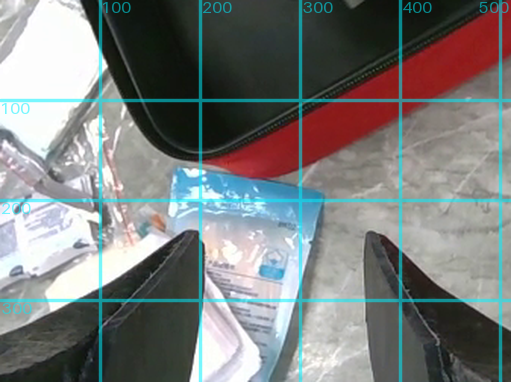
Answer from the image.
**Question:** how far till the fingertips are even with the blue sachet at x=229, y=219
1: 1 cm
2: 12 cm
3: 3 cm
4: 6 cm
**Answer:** 2

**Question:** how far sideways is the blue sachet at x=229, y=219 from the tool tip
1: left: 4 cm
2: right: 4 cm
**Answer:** 1

